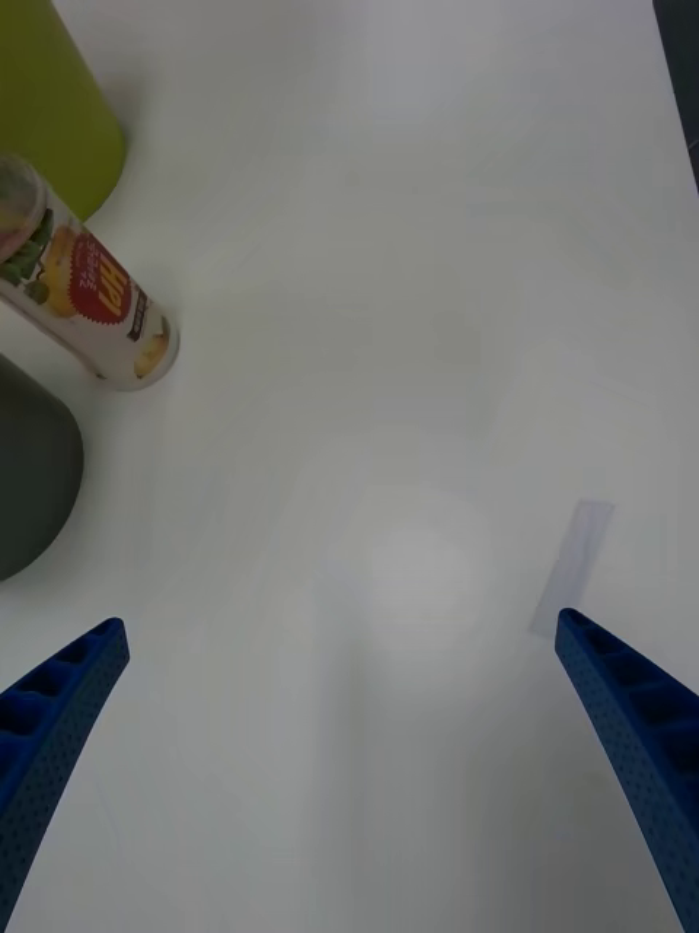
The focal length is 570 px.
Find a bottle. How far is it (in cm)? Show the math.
Pixel: (47, 264)
Edge pixels: (25, 317), (102, 245)
Apparent span = sqrt((102 - 25)**2 + (317 - 245)**2) = 105 px
True span ~ 6.1 cm
Distance from the camera = focal length * true span / apparent span = 570 * 6.1 / 105 = 33.1 cm
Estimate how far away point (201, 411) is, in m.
0.404
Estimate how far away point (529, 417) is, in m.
0.352
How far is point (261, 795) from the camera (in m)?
0.326
